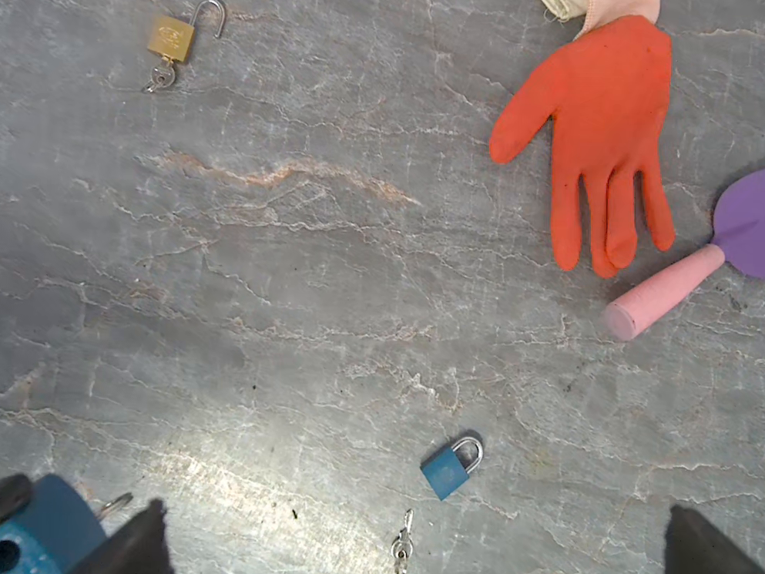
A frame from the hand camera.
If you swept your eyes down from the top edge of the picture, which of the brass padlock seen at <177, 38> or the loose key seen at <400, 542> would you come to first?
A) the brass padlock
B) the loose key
A

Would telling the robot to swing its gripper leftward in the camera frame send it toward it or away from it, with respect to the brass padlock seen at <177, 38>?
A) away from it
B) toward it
B

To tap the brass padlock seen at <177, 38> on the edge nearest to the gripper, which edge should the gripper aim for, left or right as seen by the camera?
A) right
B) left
A

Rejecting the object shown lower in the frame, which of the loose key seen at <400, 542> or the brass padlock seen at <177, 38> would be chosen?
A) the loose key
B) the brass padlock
B

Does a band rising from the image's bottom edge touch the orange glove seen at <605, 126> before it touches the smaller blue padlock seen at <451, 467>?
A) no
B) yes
A

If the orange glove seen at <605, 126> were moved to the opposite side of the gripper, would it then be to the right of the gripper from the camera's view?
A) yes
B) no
B

